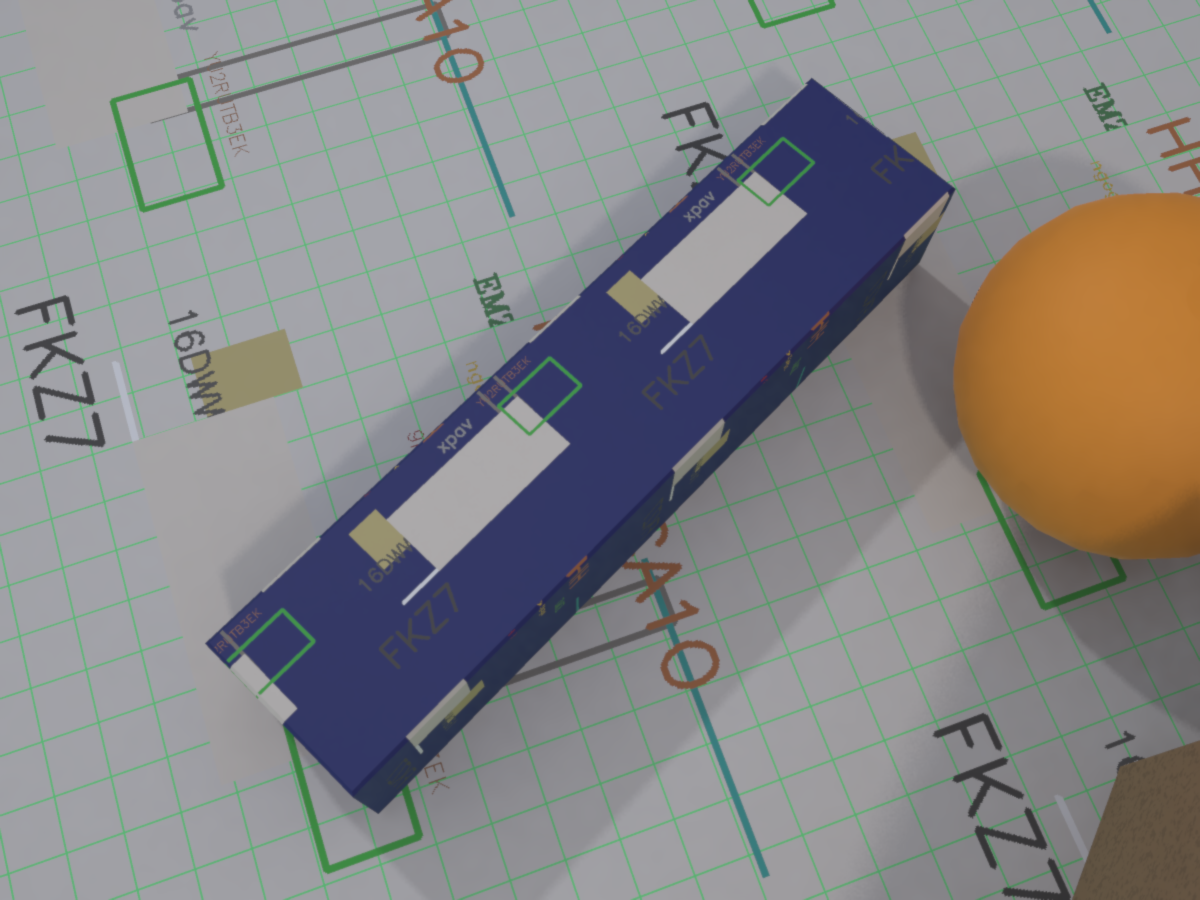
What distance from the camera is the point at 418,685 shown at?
26.3 cm

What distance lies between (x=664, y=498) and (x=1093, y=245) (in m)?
0.101

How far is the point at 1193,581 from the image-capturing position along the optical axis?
0.310 meters

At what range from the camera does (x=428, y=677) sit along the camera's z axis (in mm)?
263

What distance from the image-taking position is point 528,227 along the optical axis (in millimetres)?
339

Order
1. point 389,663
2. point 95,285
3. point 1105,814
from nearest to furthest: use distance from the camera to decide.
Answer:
point 389,663
point 1105,814
point 95,285

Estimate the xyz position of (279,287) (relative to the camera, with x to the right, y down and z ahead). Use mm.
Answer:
(-79, -40, 333)

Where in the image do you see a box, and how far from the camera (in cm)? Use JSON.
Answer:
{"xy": [581, 446], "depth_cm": 28.0}

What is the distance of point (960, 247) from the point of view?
0.339 m

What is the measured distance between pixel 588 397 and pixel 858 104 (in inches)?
4.99

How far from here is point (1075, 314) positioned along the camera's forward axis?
0.853ft

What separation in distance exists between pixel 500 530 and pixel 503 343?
6.9 centimetres

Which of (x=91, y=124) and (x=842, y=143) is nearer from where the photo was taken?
(x=842, y=143)

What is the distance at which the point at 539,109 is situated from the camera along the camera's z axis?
1.153ft

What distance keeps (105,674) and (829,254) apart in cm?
18.5

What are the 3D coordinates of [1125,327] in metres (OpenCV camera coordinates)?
(0.100, -0.023, 0.255)

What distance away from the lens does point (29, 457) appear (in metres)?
0.317

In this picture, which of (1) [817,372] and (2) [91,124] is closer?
(1) [817,372]
